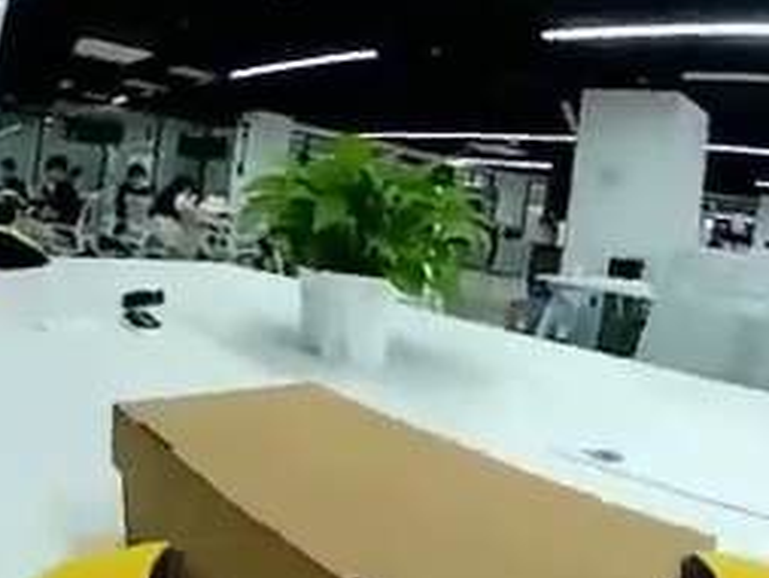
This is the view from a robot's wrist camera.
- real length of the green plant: 37.9 cm
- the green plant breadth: 17.5 cm
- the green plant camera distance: 88.9 cm
